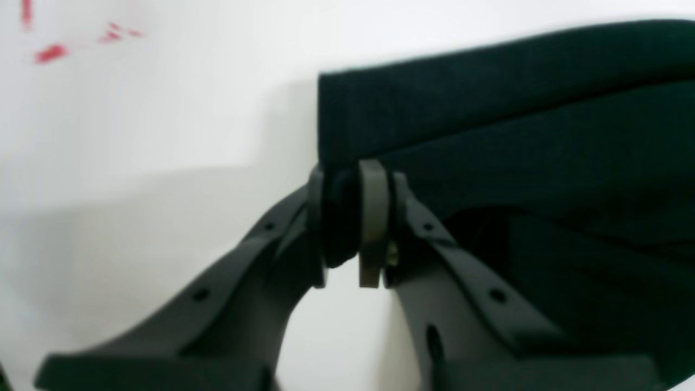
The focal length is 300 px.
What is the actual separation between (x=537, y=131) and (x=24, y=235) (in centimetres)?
31.1

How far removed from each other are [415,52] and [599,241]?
0.420ft

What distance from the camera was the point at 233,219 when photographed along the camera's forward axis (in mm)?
166

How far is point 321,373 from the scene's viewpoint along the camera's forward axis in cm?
17.6

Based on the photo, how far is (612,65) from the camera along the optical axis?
13.4 cm

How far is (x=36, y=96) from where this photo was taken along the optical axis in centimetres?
17.1

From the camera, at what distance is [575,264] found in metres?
0.142

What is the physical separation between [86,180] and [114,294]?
7.4 cm

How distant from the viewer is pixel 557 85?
0.449 ft

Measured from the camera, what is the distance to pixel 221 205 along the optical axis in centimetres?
16.6

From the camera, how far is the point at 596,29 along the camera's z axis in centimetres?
13.6

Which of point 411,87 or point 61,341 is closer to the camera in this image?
point 411,87

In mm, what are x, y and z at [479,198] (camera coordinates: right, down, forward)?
(61, 0, 143)

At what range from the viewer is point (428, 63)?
0.460 feet

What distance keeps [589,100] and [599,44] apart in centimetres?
2.5

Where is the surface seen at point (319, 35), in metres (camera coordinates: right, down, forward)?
(-0.017, -0.081, 0.145)

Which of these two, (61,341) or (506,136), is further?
(61,341)

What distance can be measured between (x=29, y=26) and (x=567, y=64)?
289 millimetres

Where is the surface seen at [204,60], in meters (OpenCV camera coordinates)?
(-0.078, -0.073, 0.154)

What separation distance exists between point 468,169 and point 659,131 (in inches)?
3.46
